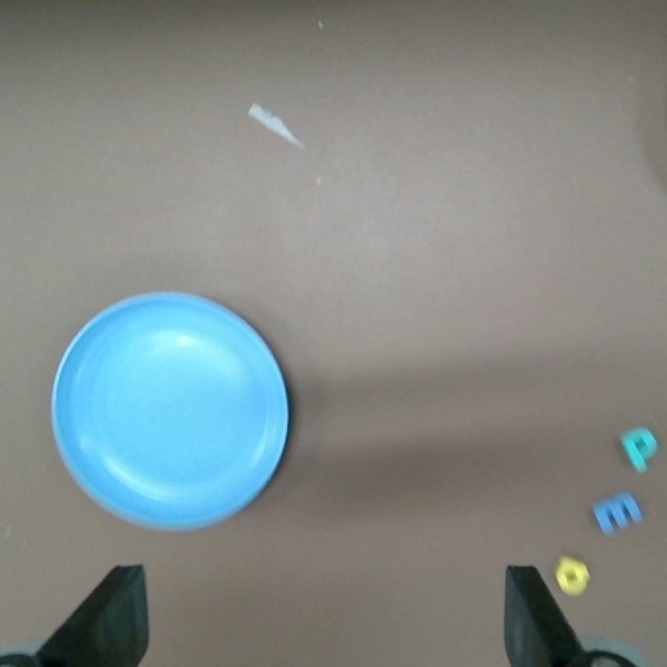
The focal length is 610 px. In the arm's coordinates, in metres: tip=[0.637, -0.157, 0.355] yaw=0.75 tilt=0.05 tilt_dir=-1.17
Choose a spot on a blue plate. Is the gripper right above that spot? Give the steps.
Blue plate: pixel (170, 396)
Going straight down, the gripper lands at: (361, 363)
Offset right in the image ~ -0.165 m
Offset up in the image ~ -0.025 m
Image right, in the arm's axes = (cos(yaw), sin(yaw)) = (cos(0.75), sin(0.75)) = (0.732, 0.682)
Image up, in the arm's axes = (-sin(yaw), cos(yaw)) = (-0.682, 0.732)
Move = offset right * image right + offset up * image up = -0.165 * (0.732, 0.682) + (-0.025) * (-0.682, 0.732) = (-0.104, -0.131) m
Goal = tip + move = (0.637, -0.157) + (-0.104, -0.131) = (0.533, -0.288) m
Distance to move = sqrt((-0.104)**2 + (-0.131)**2) = 0.167 m
Lined up (within 0.02 m)? 0.167 >= 0.02, so no
